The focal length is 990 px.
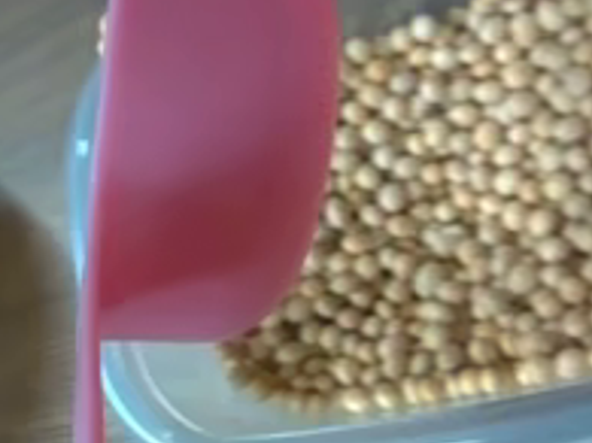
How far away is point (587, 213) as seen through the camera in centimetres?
22.4

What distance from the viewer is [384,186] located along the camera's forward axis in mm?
251

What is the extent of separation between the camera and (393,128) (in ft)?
0.82

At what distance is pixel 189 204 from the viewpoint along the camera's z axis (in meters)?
0.13

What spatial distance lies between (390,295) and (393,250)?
1.1 centimetres

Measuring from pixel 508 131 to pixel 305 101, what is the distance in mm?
109

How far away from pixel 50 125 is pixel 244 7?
239 mm

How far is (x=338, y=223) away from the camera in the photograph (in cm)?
25.8

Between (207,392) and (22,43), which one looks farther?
(22,43)

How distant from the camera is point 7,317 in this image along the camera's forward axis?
0.36 m

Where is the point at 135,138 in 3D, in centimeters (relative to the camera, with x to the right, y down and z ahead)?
(-2.1, -1.1, 12.8)

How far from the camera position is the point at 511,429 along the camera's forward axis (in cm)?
19.0

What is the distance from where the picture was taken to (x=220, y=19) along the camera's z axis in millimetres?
135

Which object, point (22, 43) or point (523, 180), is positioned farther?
point (22, 43)

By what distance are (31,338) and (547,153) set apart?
205mm

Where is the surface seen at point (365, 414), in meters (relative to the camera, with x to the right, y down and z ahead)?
(0.015, 0.045, 0.235)

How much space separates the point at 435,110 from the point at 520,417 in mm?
84

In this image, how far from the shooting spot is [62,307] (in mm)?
348

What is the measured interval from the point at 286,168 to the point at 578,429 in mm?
82

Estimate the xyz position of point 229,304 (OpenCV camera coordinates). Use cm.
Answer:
(-1.0, 1.2, 14.2)
